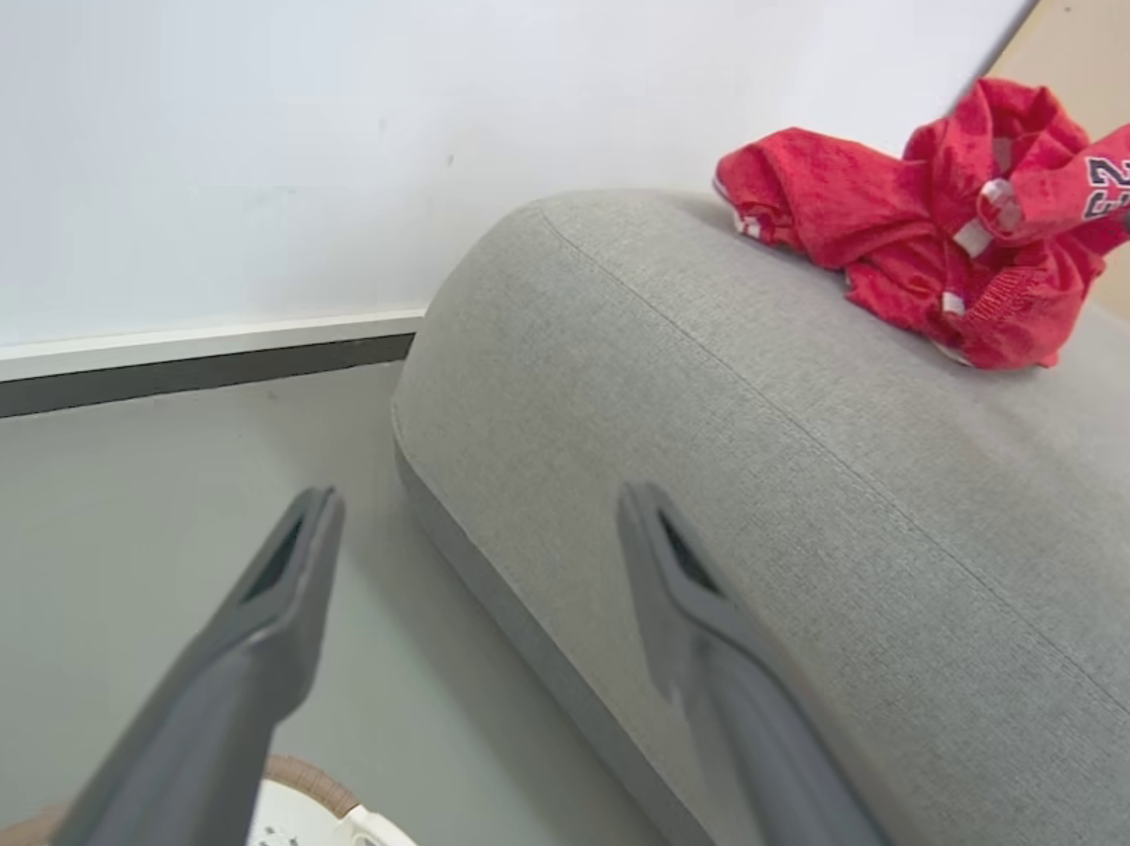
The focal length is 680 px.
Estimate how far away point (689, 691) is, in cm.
7.9
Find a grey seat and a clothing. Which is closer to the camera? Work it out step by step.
Grey seat: at (972, 527), depth ≈ 32.8 cm
Clothing: at (965, 229), depth ≈ 40.1 cm
Compare the depths: 32.8 < 40.1
Closer: grey seat
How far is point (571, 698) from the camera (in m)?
0.493
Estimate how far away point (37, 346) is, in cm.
55.6
